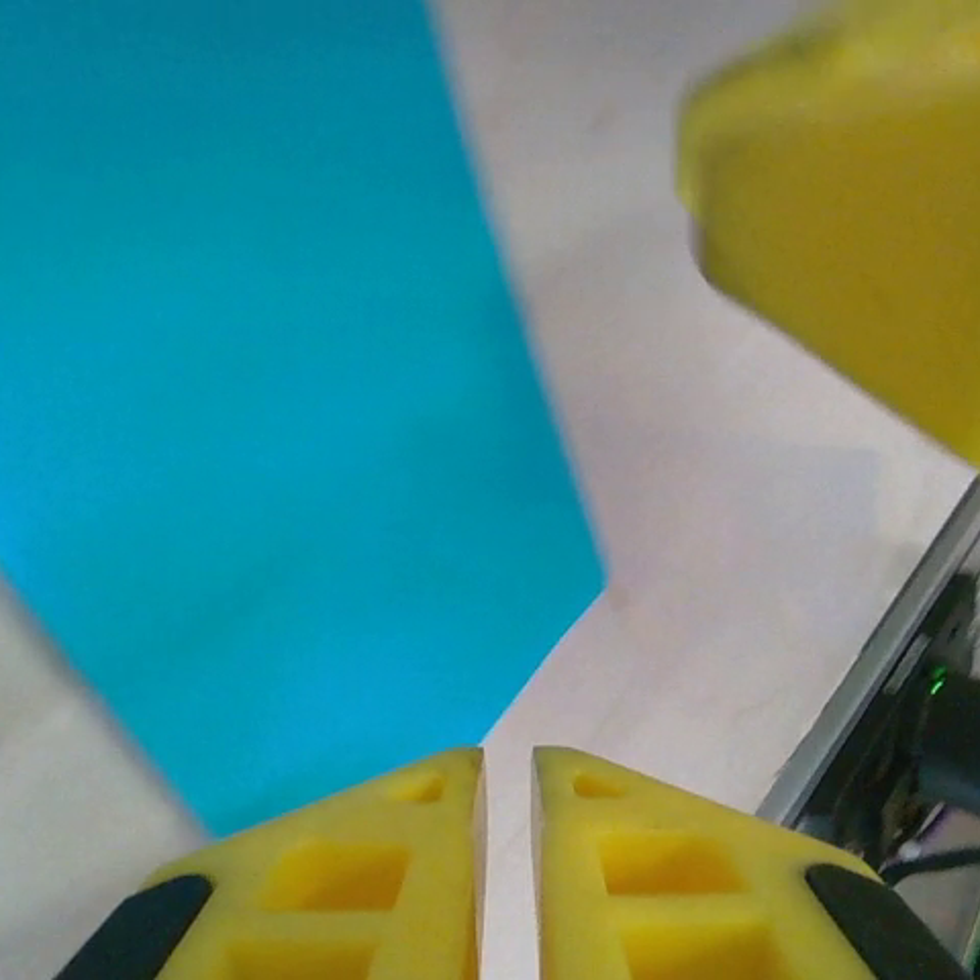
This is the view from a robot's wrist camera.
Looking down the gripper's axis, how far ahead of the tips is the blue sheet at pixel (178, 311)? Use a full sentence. The approach depth from the fingertips to the blue sheet is about 38 mm.
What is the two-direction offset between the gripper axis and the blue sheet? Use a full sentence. For the TCP to aim directly at the blue sheet, the required in-plane correction is 45 mm to the left and 47 mm up.
